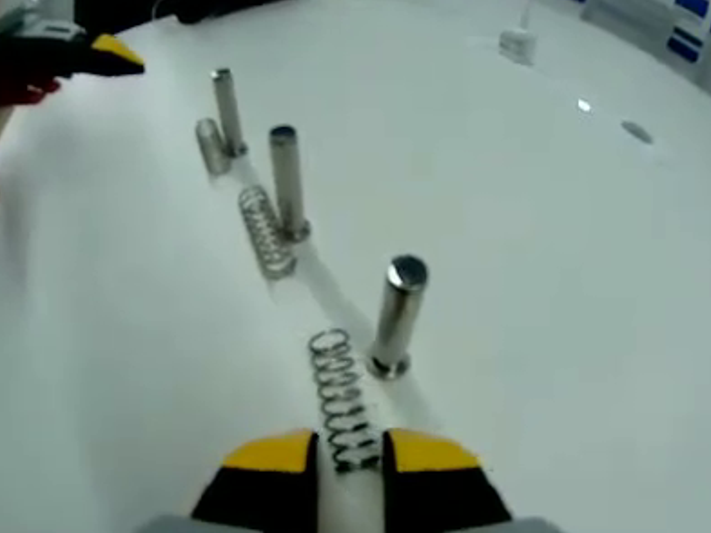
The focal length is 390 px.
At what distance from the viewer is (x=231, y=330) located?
0.15 metres

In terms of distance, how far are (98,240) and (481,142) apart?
25.5cm

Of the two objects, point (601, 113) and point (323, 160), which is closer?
point (323, 160)

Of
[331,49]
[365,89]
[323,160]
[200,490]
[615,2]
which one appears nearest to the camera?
[200,490]

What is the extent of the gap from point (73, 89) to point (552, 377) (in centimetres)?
54.5

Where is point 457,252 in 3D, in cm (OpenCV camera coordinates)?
(5.0, -0.6, 18.2)

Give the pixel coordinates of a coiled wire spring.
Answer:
[345,396]

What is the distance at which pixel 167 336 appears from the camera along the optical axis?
14.8 centimetres

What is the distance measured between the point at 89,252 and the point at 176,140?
0.361 feet

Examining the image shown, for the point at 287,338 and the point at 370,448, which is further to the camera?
the point at 287,338

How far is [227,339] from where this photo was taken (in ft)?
0.49

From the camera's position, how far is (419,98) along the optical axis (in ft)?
0.94

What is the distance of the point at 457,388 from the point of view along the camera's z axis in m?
0.14

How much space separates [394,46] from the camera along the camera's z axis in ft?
1.23

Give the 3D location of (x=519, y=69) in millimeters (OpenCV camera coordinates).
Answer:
(184, -218, 357)

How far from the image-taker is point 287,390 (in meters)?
0.14

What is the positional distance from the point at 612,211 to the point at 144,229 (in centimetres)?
28.7

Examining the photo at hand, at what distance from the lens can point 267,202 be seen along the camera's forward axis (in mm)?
193
